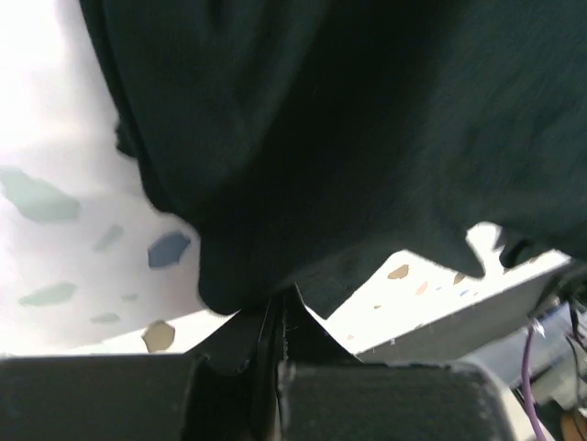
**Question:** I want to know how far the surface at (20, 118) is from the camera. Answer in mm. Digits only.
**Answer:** 73

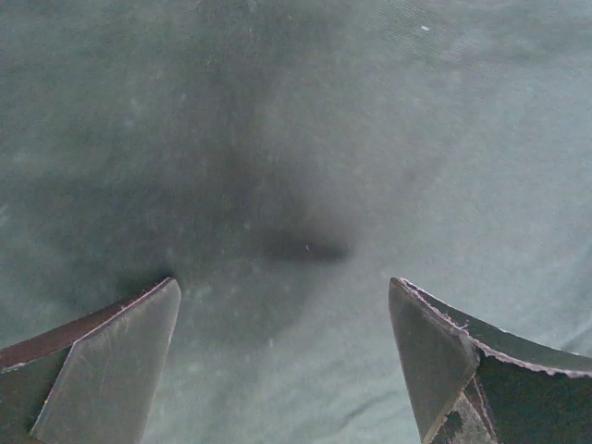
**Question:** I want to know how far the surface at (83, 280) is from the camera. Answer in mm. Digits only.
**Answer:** 135

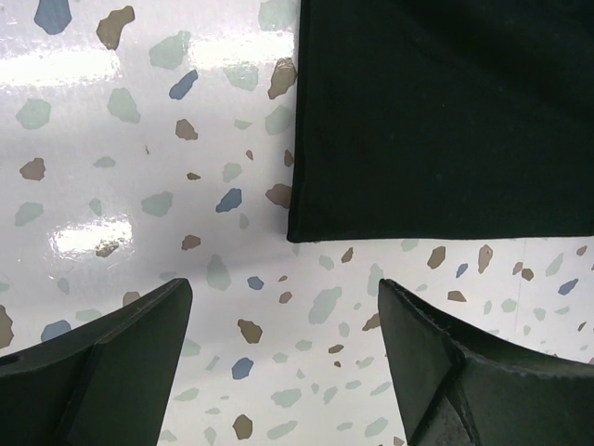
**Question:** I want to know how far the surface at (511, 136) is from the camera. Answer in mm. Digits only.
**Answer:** 208

